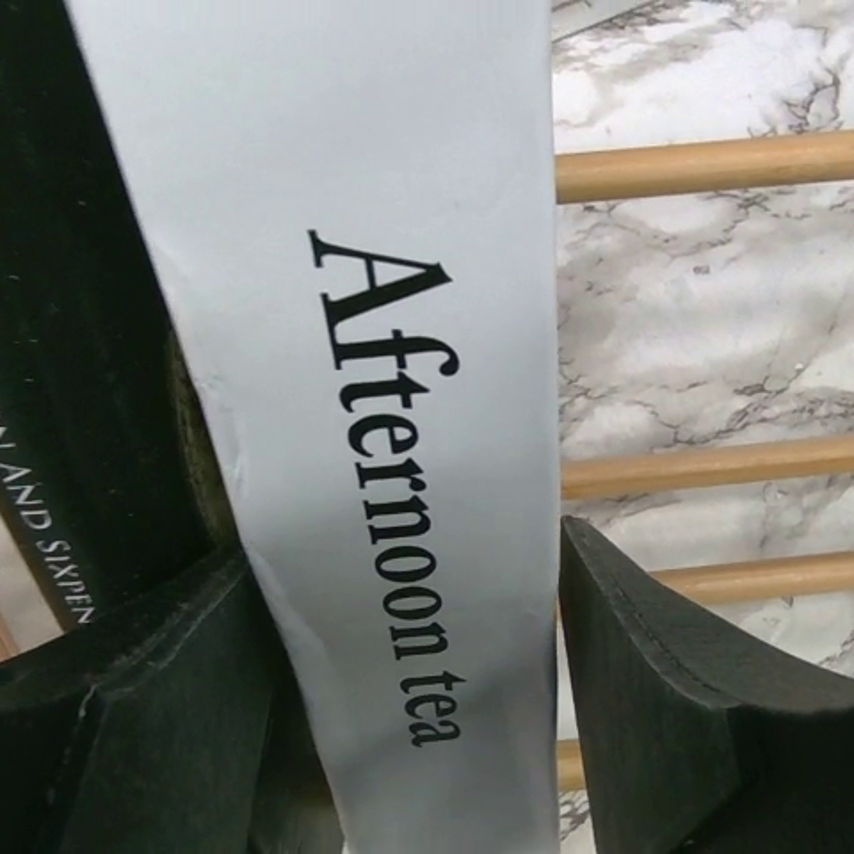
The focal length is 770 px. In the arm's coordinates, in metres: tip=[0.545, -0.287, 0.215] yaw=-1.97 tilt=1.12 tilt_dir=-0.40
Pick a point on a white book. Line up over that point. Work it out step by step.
White book: at (333, 125)
Where the gripper would land: (421, 533)
Offset right in the picture ≈ -0.004 m
Offset up in the picture ≈ 0.029 m
Picture right, in the arm's axes = (cos(yaw), sin(yaw)) = (cos(-1.97), sin(-1.97)) = (-0.389, -0.921)
Picture up, in the arm's axes = (-sin(yaw), cos(yaw)) = (0.921, -0.389)
Move = offset right × picture right + offset up × picture up = -0.004 × (-0.389, -0.921) + 0.029 × (0.921, -0.389) = (0.028, -0.008) m
Goal = tip + move = (0.545, -0.287) + (0.028, -0.008) = (0.573, -0.295) m
Length of the move = √(0.028² + (-0.008)²) = 0.029 m
Lined up before the move (within 0.02 m)? 0.029 ≥ 0.02, so no
